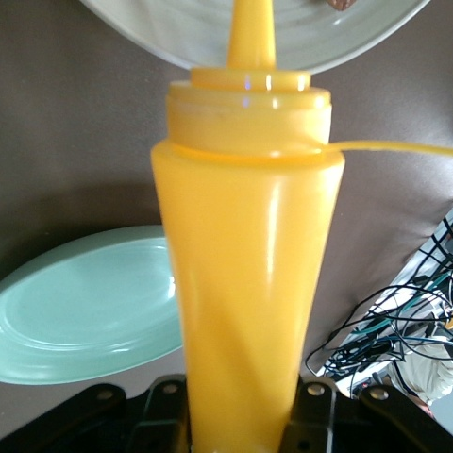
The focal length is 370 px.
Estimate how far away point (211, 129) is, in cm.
7.3
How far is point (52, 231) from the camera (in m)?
0.215
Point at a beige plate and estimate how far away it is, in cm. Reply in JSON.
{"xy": [159, 28], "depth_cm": 13.9}
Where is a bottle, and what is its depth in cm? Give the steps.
Pixel: (246, 282)
Edge pixels: (167, 239), (332, 215)
Size in the image = sqrt((332 - 167)^2 + (239 - 215)^2) = 167 px
Physical size: about 4.0 cm
Depth = focal length * physical size / size in the image = 370 * 4.0 / 167 = 8.9 cm
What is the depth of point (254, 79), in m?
0.072
